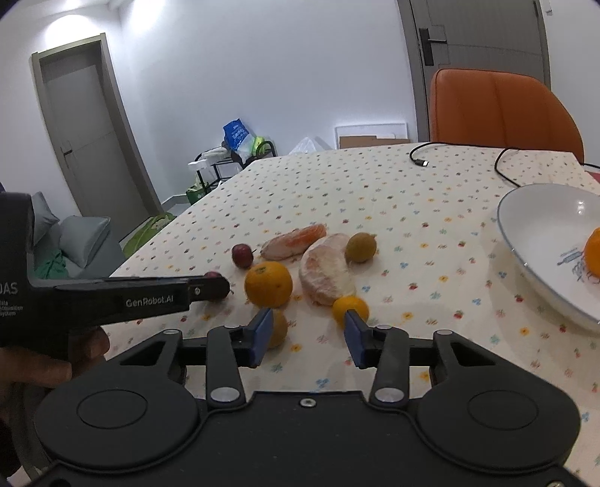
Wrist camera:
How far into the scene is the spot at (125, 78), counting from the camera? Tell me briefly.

Around 6.1 feet.

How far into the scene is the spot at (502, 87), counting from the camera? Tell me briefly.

Around 1.6 feet.

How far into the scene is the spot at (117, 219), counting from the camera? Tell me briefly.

Around 7.3 feet.

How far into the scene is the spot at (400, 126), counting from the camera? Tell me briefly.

Around 4.9 feet.

